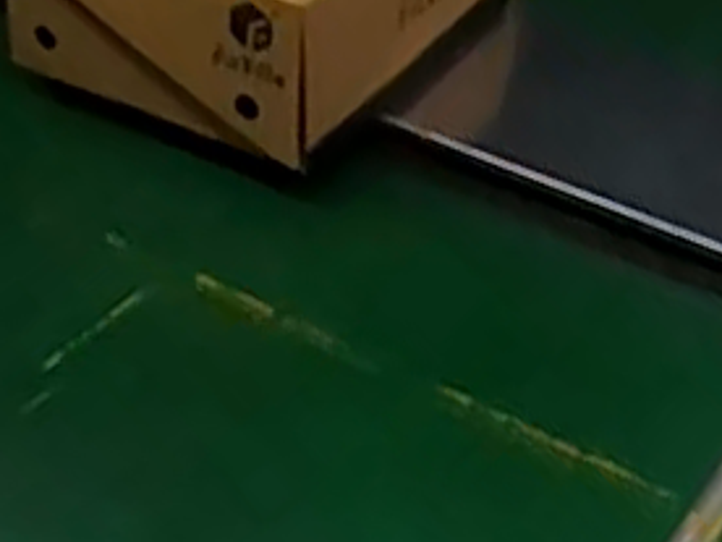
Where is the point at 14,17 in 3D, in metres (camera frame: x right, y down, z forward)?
(-0.257, -0.188, 1.152)

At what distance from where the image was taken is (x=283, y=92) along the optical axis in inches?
41.65

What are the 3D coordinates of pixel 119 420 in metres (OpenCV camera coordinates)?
(-0.140, 0.086, 0.923)

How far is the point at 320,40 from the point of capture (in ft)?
3.444

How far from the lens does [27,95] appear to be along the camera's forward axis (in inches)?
46.83

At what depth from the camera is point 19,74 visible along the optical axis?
118.1 cm

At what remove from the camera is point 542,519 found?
879 millimetres

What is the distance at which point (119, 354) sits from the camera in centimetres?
97.6

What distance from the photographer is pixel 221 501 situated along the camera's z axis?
0.877 metres

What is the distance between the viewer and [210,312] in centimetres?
100.7

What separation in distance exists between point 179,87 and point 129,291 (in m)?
0.147

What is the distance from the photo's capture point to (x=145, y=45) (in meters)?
1.069

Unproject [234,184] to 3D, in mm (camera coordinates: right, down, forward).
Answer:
(-90, -61, 1109)
